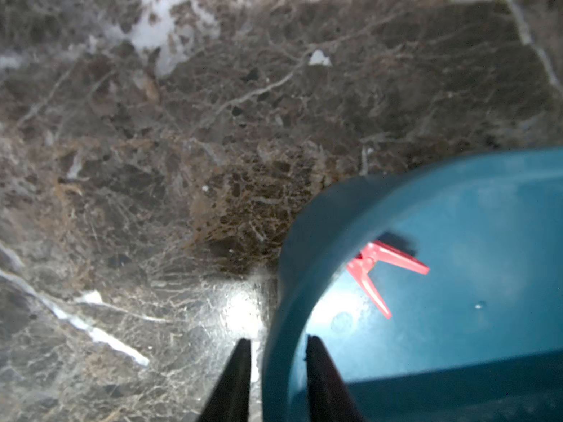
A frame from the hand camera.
If the two vertical halves of the frame changed places, would the red clothespin at (376, 253) be found to the right of the centre line?
=> No
Which way, right or left, would I slide the gripper in a photo edit to move it away from the red clothespin at (376, 253)?
=> Left
